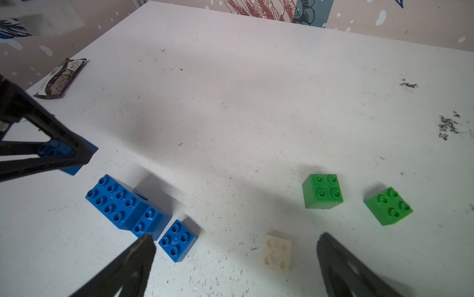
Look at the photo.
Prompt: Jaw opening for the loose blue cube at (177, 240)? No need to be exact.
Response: Around 0.03 meters.

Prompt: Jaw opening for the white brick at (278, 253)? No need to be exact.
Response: Around 0.03 meters.

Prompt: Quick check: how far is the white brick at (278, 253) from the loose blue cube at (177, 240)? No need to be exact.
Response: Around 0.12 meters.

